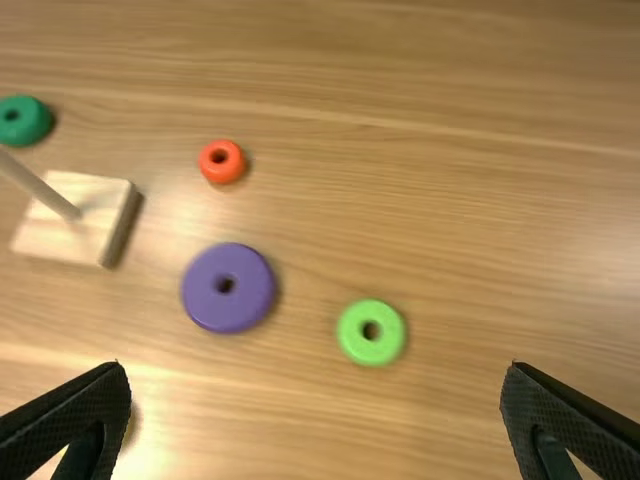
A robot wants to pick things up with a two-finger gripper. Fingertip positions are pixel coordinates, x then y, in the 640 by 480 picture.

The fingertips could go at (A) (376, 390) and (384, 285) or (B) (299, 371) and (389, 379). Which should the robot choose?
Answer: A

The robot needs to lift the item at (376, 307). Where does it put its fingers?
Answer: [[333, 306], [407, 365]]

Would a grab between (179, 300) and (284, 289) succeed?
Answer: Yes

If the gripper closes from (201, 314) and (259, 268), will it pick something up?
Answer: No

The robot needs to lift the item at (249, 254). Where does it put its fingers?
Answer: [[187, 325], [271, 257]]

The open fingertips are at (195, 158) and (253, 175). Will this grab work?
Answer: Yes

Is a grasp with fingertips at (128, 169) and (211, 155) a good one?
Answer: No

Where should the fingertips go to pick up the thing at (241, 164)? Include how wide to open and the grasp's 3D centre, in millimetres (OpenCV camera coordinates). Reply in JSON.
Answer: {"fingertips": [[193, 178], [254, 155]], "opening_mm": 63, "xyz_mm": [-87, -73, 378]}

